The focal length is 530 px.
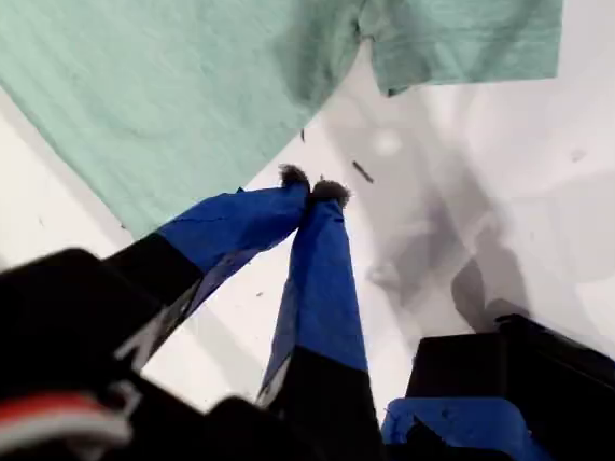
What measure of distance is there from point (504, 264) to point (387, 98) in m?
0.098

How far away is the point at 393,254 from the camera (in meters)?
0.278

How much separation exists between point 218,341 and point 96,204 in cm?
12.9

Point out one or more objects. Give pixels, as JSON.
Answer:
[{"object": "shirt", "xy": [176, 81]}]

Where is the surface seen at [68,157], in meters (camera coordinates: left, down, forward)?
(0.163, -0.050, 0.361)

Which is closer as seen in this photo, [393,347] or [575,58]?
[575,58]

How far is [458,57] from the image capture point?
0.743 ft

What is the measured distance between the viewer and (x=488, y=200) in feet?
0.808

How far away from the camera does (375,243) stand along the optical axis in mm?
279

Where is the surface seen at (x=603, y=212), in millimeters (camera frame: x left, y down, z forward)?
(-128, -8, 231)

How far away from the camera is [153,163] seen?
330 mm

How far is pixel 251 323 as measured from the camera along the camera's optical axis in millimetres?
354

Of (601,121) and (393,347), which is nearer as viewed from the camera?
(601,121)

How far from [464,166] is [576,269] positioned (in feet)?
0.230

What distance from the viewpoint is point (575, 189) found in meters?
0.231

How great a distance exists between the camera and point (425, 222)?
262 millimetres

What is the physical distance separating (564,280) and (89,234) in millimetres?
309
